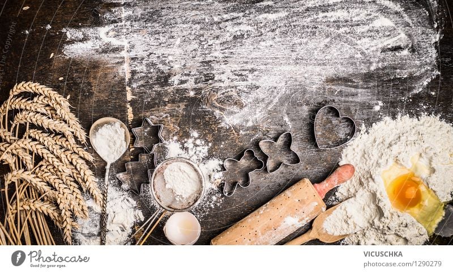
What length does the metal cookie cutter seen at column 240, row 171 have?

approx. 6.2 cm

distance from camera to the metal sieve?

approx. 37.3 cm

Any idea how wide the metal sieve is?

approx. 6.5 cm

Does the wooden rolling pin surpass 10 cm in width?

no

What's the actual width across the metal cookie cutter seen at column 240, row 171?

approx. 4.0 cm

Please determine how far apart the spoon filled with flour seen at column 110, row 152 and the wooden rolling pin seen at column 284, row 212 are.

approx. 22.5 cm

